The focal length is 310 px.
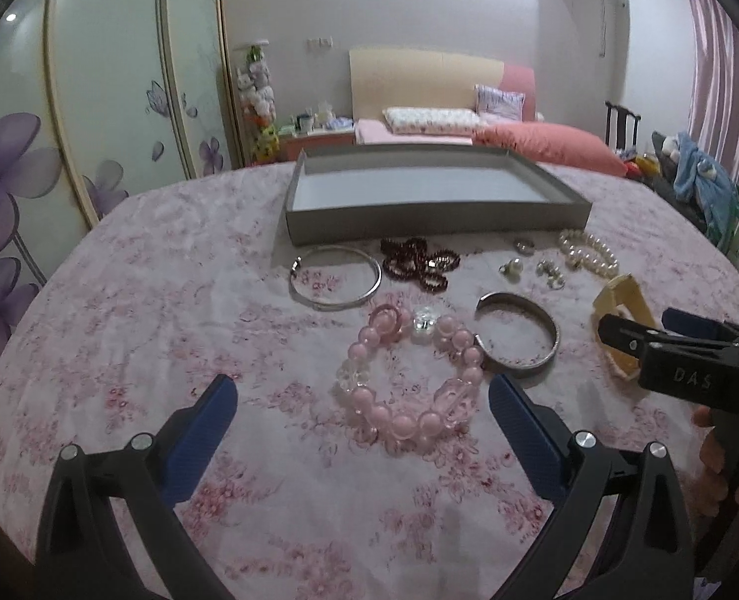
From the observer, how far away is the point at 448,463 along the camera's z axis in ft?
0.422

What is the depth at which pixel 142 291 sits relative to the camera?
22.4cm

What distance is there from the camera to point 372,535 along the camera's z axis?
104 mm

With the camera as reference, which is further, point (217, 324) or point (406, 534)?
point (217, 324)

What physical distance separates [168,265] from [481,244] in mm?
301

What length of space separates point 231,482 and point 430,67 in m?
2.393

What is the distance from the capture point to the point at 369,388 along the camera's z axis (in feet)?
0.504

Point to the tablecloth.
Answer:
[167,325]

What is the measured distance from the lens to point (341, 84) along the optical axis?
1776 mm

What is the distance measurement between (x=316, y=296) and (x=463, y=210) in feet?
0.491

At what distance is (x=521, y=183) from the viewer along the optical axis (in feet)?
1.230

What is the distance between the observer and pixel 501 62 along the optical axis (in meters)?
1.634

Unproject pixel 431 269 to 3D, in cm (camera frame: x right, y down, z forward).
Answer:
(4.9, -2.4, 23.5)

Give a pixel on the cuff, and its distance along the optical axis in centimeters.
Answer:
(520, 332), 18.6 centimeters

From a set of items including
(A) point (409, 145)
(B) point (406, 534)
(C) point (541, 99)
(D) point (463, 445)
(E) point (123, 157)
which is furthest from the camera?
(C) point (541, 99)

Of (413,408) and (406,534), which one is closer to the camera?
(406,534)

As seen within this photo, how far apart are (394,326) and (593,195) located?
0.438 metres

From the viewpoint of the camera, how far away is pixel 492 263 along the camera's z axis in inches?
9.49

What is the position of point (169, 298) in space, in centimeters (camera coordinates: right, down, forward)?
(-16.8, 0.0, 21.7)
